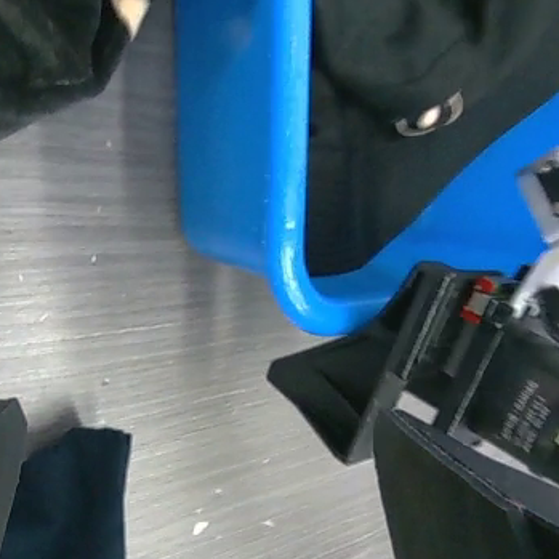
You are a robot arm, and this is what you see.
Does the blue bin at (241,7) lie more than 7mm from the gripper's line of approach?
Yes
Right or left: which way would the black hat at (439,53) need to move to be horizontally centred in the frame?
Left
